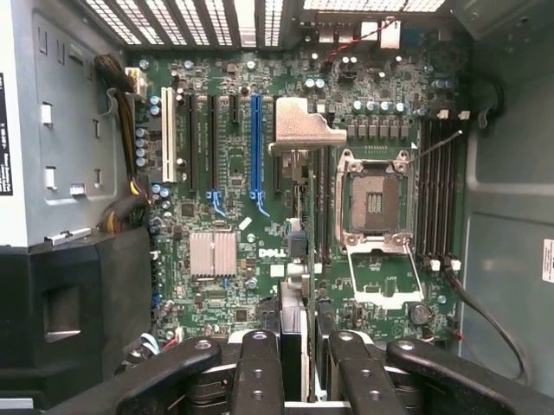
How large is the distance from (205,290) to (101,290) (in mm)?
128

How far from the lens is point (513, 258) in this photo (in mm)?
274

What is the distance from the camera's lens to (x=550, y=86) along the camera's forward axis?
242 millimetres

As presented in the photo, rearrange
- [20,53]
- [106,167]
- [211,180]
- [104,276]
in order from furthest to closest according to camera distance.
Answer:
[211,180] > [106,167] > [104,276] > [20,53]

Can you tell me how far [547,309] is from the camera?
241mm

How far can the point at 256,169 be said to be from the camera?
32.2 centimetres

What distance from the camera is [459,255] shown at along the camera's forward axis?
1.124 ft

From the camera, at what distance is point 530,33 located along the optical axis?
25.2 cm

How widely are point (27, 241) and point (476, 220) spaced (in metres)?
0.356

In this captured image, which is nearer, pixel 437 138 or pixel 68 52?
pixel 68 52

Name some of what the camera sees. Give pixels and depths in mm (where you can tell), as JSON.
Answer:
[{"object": "gpu", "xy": [299, 260]}, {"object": "open CPU socket", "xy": [376, 203], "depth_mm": 335}]

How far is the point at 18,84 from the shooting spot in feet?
0.598

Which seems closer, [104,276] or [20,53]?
[20,53]

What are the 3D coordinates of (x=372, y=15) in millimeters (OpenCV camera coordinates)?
(83, -168, 290)

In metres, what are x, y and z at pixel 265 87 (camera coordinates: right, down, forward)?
(-0.010, -0.118, 0.323)

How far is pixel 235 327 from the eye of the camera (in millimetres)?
342

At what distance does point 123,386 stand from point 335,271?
278 mm

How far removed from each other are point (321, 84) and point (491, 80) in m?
0.150
